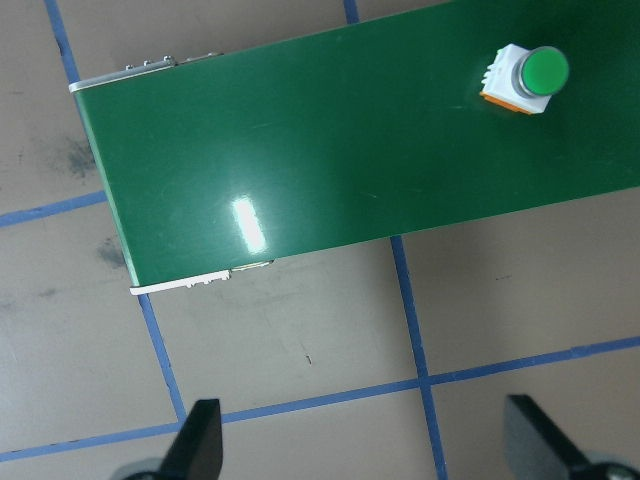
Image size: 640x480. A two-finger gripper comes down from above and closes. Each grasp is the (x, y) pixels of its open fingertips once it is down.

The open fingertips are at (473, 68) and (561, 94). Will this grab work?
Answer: Yes

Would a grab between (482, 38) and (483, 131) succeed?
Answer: No

